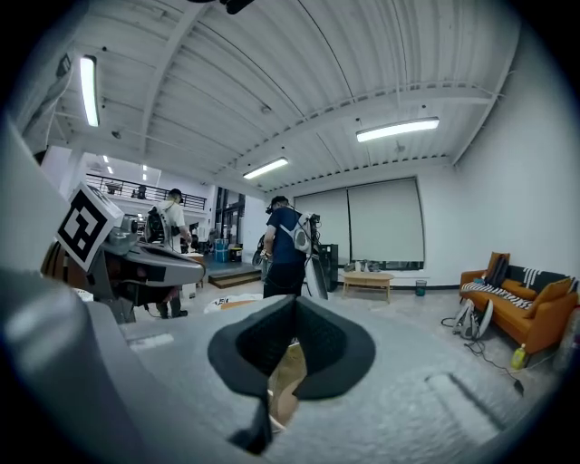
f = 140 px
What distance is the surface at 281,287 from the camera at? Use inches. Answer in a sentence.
From where the picture was taken, the surface at 281,287 is about 45 in away.
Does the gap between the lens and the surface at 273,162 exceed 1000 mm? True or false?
true
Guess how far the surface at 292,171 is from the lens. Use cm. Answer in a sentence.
Measured from the camera, the surface at 292,171 is 363 cm away.
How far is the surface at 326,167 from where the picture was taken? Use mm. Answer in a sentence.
The range from the camera to the surface at 326,167 is 3357 mm.
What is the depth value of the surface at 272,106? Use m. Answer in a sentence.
The distance from the camera to the surface at 272,106 is 1.59 m.
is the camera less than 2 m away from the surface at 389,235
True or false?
false
